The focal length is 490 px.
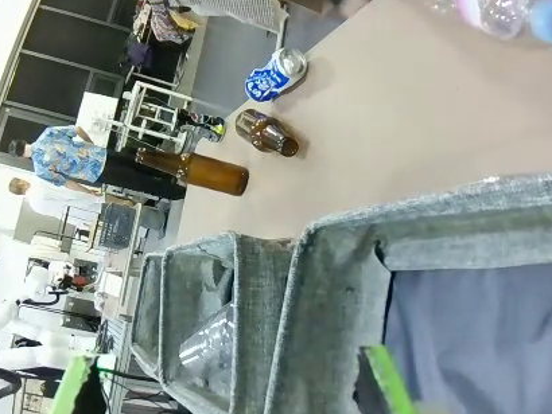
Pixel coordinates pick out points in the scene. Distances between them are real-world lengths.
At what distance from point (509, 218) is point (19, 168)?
241.70 inches

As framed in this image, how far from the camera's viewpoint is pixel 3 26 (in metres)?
5.193

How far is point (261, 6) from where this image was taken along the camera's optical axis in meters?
2.879

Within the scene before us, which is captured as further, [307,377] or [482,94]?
[307,377]

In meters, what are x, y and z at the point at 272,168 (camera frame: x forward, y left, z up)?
(0.749, 0.005, 0.059)

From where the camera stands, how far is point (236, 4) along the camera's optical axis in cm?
280.5

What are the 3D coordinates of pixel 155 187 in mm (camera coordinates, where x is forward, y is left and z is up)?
(4578, 1157, 192)

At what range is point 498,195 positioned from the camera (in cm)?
24.9

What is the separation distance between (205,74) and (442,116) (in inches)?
199.13

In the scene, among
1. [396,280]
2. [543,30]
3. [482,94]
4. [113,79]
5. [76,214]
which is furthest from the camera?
[113,79]

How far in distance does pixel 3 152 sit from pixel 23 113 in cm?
57.1

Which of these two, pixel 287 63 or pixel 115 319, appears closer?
pixel 287 63

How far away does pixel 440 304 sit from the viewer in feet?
1.206

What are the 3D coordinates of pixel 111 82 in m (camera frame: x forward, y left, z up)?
(6.019, 2.150, 1.668)

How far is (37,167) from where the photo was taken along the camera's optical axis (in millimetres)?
4218

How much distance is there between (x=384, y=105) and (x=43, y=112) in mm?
6074

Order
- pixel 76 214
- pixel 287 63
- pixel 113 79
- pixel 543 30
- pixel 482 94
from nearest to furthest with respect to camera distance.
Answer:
1. pixel 543 30
2. pixel 482 94
3. pixel 287 63
4. pixel 76 214
5. pixel 113 79

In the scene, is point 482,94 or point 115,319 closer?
point 482,94

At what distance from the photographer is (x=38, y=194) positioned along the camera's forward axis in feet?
15.779

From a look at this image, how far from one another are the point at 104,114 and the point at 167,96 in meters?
0.810

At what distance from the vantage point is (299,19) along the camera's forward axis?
3121 millimetres

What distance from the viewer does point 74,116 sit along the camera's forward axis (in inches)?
227.73

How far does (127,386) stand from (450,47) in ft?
7.408
